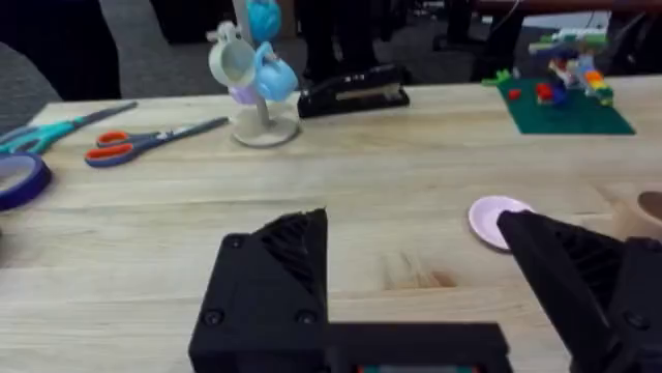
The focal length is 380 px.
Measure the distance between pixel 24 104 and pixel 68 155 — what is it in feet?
6.75

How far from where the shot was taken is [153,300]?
379mm

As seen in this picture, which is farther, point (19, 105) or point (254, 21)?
point (19, 105)

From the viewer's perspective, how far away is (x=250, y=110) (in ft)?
2.01

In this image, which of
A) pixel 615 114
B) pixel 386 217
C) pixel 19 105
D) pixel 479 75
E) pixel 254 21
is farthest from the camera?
pixel 19 105

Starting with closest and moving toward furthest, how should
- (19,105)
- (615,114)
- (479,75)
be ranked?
(615,114) < (479,75) < (19,105)

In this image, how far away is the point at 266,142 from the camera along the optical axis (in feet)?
1.80

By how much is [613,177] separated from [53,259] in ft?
2.24

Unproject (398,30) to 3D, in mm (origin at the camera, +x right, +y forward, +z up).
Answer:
(559, 2978, 1260)

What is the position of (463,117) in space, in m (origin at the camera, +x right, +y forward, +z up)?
(0.213, 0.592, 0.114)

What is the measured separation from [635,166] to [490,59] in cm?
110.1

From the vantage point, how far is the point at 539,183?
1.573 ft

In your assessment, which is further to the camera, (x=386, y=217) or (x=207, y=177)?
(x=207, y=177)

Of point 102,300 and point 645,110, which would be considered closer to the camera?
point 102,300

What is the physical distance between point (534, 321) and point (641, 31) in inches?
97.26

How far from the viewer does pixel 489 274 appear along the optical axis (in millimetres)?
387

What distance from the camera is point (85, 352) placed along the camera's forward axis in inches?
13.52

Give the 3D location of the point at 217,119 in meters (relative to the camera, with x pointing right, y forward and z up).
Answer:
(-0.176, 0.600, 0.112)

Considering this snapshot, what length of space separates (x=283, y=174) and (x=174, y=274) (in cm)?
18.7

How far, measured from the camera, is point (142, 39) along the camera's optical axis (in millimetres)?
2842

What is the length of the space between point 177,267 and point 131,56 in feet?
8.94

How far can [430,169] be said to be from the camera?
1.663 ft

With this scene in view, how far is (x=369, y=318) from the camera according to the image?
0.36 metres
